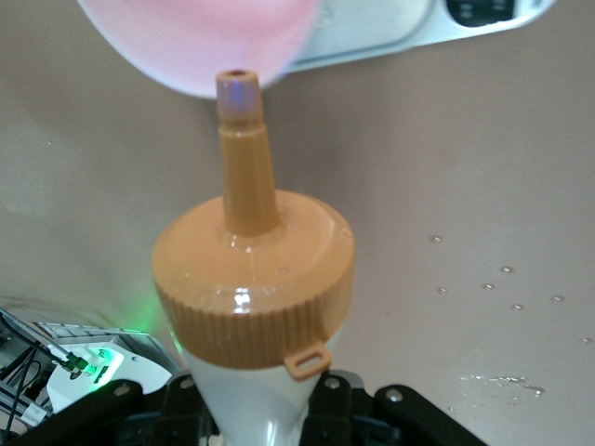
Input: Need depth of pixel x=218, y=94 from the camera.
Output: Pixel x=218, y=94 sits about 76 millimetres away.
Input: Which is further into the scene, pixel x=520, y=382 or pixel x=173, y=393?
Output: Looks like pixel x=520, y=382.
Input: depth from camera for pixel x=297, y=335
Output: About 78 millimetres.
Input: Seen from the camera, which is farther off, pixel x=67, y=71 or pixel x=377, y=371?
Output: Pixel x=377, y=371 is the farther one.
